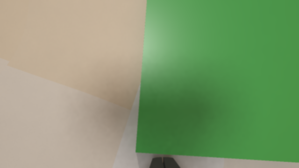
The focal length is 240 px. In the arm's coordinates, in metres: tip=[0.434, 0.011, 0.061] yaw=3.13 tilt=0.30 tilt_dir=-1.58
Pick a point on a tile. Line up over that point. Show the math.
Tile: at (220, 80)
Going straight down, the gripper lands at: (161, 158)
Gap right in the image ≈ 0.026 m
Gap up in the image ≈ 0.036 m
Image right, in the arm's axes = (cos(yaw), sin(yaw)) = (cos(3.13), sin(3.13)) = (-1.000, 0.012)
Image up, in the arm's axes = (-sin(yaw), cos(yaw)) = (-0.012, -1.000)
Move = gap right × image right + gap up × image up = 0.026 × (-1.000, 0.012) + 0.036 × (-0.012, -1.000) = (-0.026, -0.036) m
Target = tip + move = (0.434, 0.011) + (-0.026, -0.036) = (0.408, -0.025) m
Distance to move = √((-0.026)² + (-0.036)²) = 0.044 m
Lined up before the move (within 0.02 m)? 0.044 ≥ 0.02, so no
